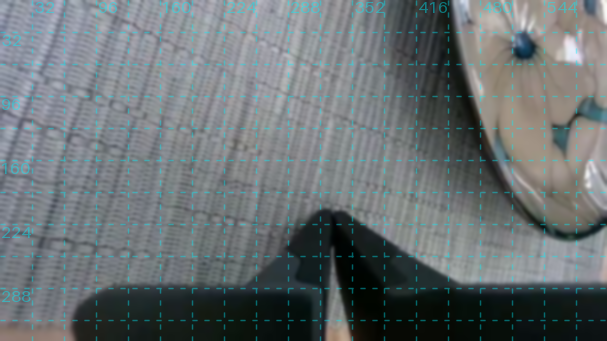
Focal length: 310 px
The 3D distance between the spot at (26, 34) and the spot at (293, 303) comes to 8.6 cm.
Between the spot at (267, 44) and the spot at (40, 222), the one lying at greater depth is the spot at (267, 44).
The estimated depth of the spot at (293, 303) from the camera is 3.4 cm.
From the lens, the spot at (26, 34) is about 7.0 cm away.
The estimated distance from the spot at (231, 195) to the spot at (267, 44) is 4.5 cm.
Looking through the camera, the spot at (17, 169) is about 6.8 cm away.
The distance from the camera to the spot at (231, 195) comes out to 8.8 cm.
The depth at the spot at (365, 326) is 7.0 cm.
